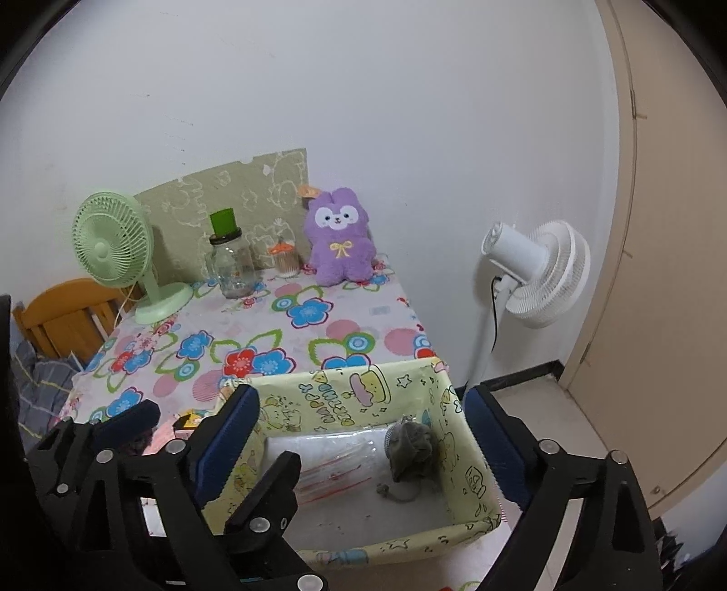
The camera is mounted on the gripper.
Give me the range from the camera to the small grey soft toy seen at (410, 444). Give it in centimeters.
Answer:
About 20.1cm
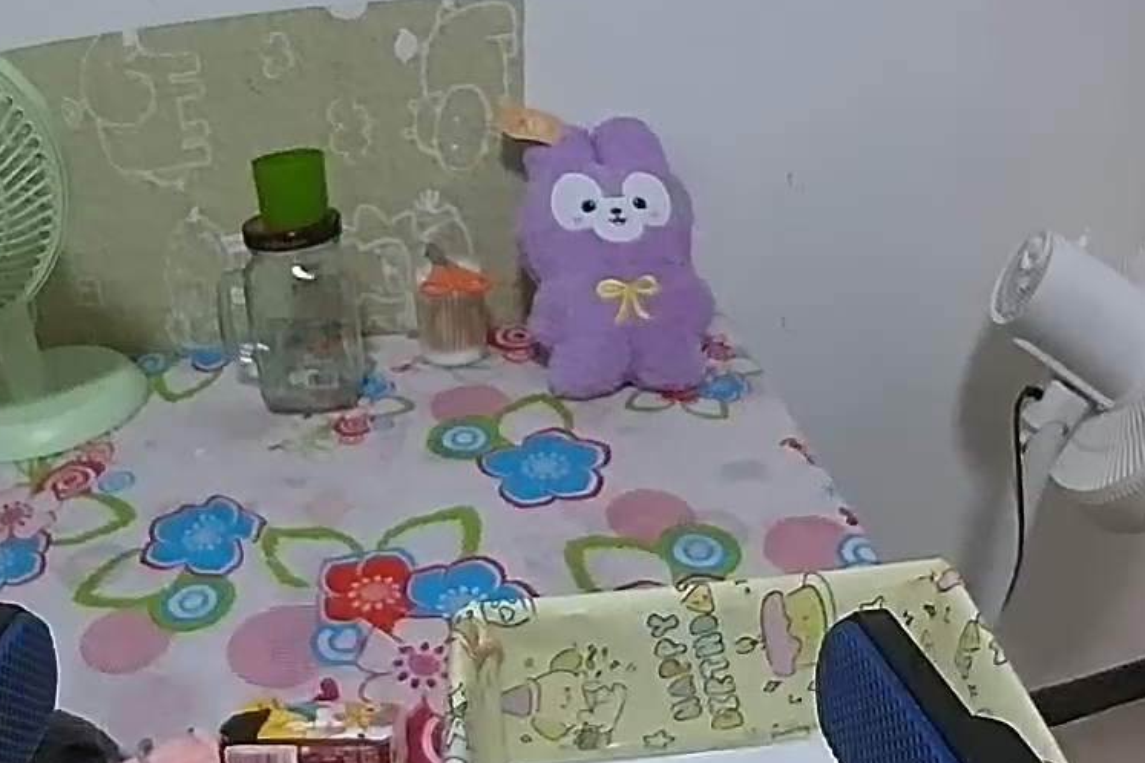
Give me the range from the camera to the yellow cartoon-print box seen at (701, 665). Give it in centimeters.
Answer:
About 33.4cm
